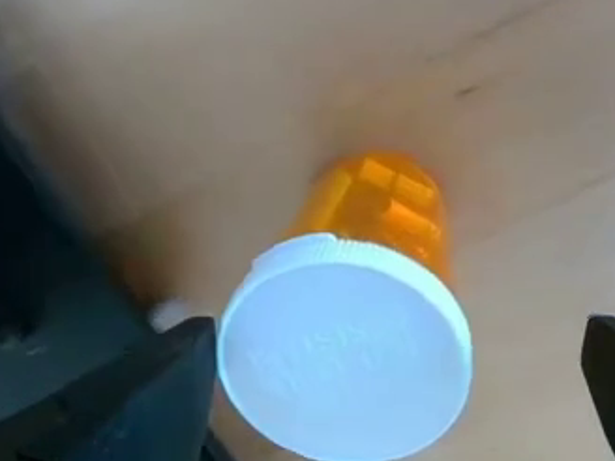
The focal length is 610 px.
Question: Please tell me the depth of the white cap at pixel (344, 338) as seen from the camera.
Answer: 9.6 cm

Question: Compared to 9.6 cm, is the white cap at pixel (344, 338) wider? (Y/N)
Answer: N

